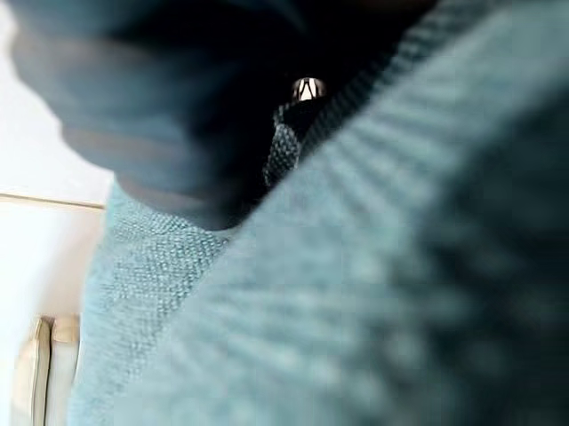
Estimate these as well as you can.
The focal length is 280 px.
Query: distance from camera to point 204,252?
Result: 3.9 inches
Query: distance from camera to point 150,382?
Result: 3.4 inches
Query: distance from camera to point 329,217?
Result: 3.2 inches
